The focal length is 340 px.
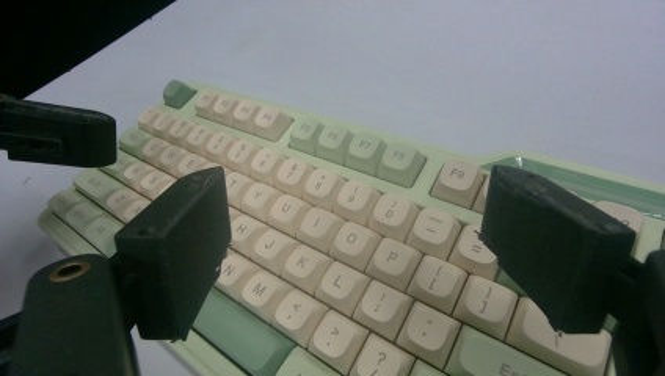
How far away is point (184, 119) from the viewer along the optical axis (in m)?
0.22

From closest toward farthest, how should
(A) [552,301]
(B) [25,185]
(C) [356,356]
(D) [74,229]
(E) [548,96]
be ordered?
1. (A) [552,301]
2. (C) [356,356]
3. (D) [74,229]
4. (E) [548,96]
5. (B) [25,185]

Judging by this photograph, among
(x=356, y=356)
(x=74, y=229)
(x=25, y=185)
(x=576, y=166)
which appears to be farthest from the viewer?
(x=25, y=185)

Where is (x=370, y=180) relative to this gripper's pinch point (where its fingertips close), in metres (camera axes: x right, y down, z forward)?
(0.010, -0.010, 0.055)

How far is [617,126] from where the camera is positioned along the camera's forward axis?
193 millimetres

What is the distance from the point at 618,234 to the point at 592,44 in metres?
0.25

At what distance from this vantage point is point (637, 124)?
0.625 ft

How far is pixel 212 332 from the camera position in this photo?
0.459 ft

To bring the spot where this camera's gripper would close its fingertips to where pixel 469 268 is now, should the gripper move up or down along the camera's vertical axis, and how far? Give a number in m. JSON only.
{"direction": "down", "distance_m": 0.025}

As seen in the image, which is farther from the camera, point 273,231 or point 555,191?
point 273,231

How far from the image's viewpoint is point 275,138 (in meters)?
0.20

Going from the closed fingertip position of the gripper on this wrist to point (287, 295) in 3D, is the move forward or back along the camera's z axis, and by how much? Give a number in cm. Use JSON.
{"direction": "forward", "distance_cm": 2.7}

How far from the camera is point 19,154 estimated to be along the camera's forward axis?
0.15 meters

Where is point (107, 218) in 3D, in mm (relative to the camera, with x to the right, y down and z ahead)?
(-127, 17, 191)

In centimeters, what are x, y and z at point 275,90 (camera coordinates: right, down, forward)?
(-4.8, -8.2, 28.6)

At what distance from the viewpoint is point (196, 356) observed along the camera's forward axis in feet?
0.46

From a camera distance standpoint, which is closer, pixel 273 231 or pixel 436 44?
pixel 273 231

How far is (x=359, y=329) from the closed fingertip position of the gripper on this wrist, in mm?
48

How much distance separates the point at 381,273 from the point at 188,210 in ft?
0.28

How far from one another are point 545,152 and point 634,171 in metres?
0.04

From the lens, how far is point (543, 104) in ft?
0.70

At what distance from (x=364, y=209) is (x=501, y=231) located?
7.4 centimetres

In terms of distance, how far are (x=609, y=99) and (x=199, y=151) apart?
0.823 feet

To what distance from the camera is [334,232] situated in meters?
0.15

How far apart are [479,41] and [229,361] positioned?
27.7 centimetres

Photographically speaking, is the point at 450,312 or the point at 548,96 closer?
the point at 450,312

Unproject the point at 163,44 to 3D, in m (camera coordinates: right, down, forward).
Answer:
(-0.193, -0.165, 0.390)
